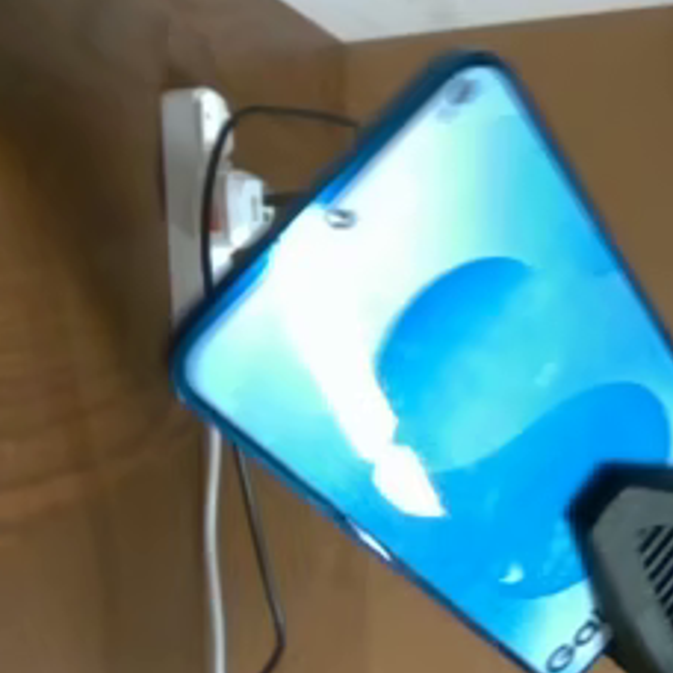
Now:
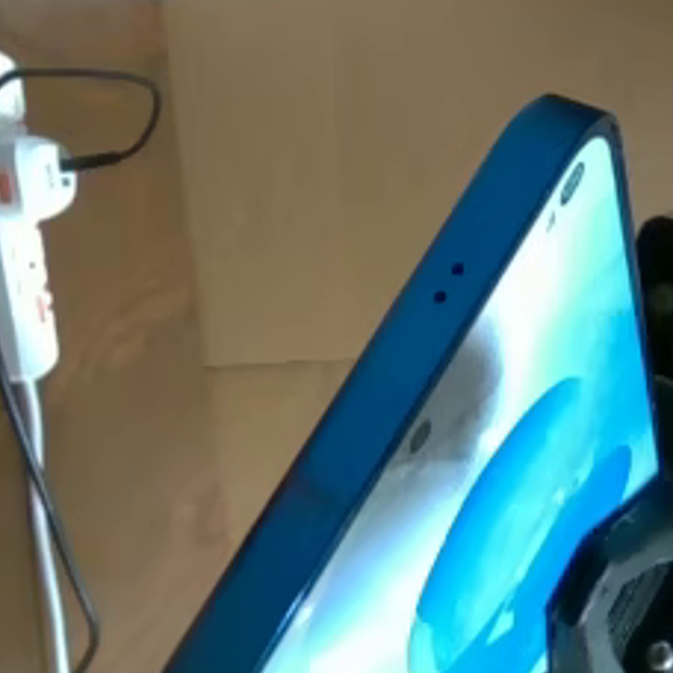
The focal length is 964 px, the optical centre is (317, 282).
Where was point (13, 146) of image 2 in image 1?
[225, 178]
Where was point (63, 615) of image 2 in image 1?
[225, 632]
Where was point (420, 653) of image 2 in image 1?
out of view
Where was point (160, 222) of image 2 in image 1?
hidden
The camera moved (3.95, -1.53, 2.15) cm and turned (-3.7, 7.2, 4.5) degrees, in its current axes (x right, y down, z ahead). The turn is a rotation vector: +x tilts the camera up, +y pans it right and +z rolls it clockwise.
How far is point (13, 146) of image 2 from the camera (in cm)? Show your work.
Match in image 1: (225, 178)
Lens distortion: small
Without the rotation = (225, 178) rotated by (3.7, -7.2, -4.5) degrees = (89, 124)
Disparity in x = 89 − 13 = 76 px
Pixels from centre = 89 − 317 = -228 px
Depth = (focal length × move right − pixels from centre × move ahead) ÷ disparity = (964 × 3.95 − (-228) × 2.15) ÷ 76 = (3807.8 − (-490.2)) ÷ 76 = 4298 ÷ 76 = 56.6 cm
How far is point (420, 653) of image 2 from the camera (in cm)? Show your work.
Match in image 1: out of view, so can't triangulate
Depth ≈ 11.8 cm
